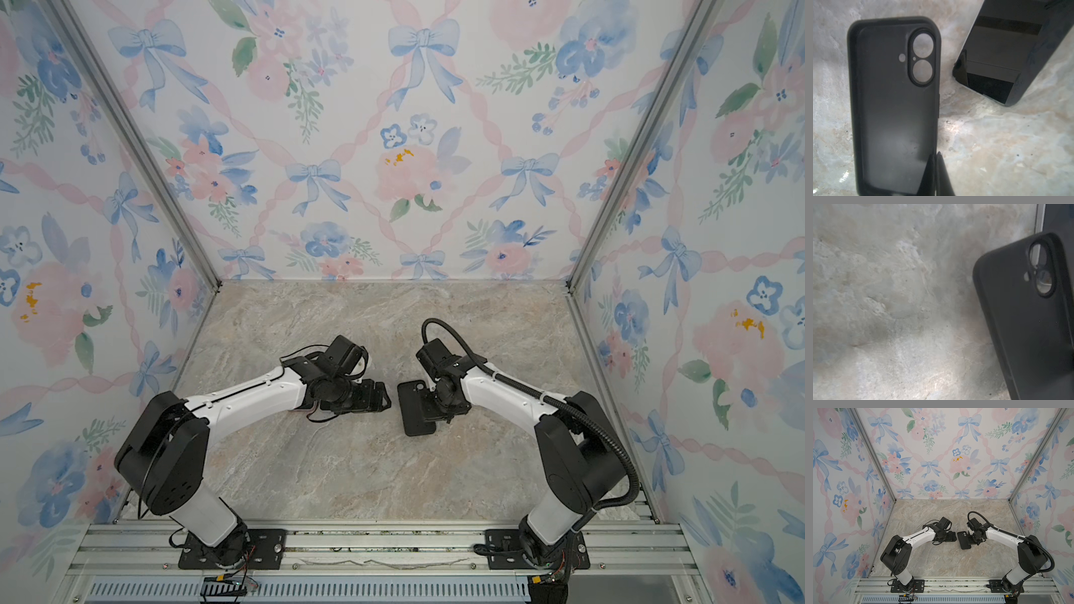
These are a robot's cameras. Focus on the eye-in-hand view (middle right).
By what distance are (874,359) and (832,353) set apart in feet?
0.08

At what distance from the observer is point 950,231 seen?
0.519ft

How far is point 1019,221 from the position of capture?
0.19m

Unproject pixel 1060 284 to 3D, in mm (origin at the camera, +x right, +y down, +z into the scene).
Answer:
(91, -12, 161)

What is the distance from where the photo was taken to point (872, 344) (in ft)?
0.45

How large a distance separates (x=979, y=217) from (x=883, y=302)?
0.10 meters

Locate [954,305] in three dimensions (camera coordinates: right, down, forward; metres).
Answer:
(0.009, 0.004, 0.163)

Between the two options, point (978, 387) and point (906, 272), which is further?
point (978, 387)

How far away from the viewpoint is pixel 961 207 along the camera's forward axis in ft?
0.53

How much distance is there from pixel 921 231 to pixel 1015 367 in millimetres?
108

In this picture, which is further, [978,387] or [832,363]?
[978,387]

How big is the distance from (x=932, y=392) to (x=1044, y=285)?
120 mm

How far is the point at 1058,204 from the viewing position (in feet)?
0.64

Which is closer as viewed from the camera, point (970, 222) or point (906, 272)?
point (906, 272)

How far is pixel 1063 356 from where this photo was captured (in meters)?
0.16

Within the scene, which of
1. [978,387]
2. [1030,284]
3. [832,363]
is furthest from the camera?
[978,387]

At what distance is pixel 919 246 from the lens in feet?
0.49

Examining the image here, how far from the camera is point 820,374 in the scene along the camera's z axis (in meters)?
0.12

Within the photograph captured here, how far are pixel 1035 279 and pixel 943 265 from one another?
67 millimetres

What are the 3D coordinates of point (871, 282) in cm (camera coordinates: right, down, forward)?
(-4.6, -1.1, 13.5)

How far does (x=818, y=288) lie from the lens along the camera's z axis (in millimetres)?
122

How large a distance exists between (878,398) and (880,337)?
0.04 meters

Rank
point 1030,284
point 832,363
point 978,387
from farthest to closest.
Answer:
point 978,387 → point 1030,284 → point 832,363
